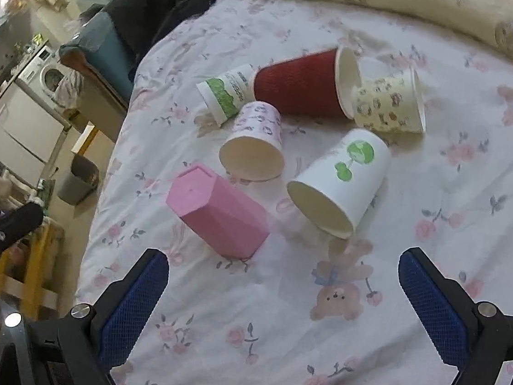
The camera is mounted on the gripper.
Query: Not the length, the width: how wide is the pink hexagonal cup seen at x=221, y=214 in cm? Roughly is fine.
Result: 5
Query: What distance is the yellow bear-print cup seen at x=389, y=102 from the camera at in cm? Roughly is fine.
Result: 26
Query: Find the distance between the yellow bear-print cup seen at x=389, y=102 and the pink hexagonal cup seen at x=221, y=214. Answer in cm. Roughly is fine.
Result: 19
